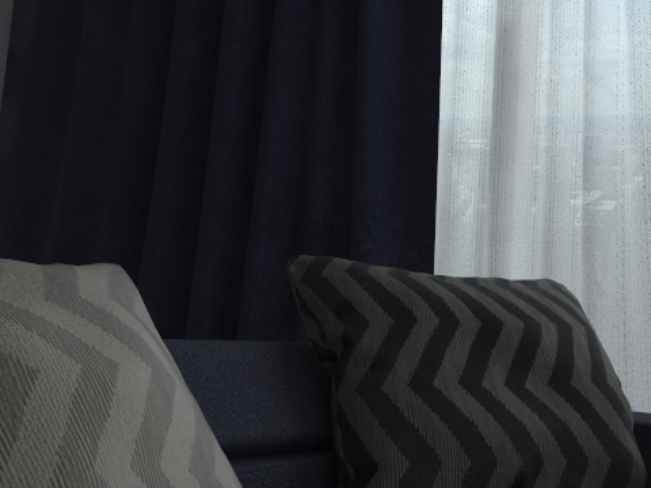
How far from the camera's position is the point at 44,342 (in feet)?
3.83

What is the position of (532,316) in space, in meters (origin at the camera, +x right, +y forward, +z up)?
(0.34, 2.01, -0.12)

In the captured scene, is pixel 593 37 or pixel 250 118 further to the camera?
pixel 250 118

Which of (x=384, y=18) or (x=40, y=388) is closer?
(x=40, y=388)

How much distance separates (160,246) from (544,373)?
171 centimetres

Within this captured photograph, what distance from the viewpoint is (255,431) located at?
1740 mm

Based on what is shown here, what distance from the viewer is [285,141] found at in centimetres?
326

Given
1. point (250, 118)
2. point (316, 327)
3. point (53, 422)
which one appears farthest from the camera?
point (250, 118)

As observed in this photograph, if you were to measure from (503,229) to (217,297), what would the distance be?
0.85m

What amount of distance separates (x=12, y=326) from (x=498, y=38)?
203cm

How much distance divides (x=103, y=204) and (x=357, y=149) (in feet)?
2.99

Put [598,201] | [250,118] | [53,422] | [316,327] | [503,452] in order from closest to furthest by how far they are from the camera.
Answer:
[53,422]
[503,452]
[316,327]
[598,201]
[250,118]

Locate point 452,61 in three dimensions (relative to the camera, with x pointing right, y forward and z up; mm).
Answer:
(329, 3074, 472)

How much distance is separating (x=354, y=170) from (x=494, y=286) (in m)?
1.11

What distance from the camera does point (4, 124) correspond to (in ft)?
12.7

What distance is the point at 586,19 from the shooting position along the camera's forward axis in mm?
2828

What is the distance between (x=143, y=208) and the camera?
3.57m

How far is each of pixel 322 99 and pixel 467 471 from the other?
62.5 inches

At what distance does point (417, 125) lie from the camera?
3062 mm

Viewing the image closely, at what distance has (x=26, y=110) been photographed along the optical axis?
3806mm

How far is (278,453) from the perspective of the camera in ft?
6.07

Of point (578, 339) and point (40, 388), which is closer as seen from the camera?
point (40, 388)

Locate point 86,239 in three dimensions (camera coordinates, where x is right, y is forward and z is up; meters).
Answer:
(-0.72, 3.66, 0.02)
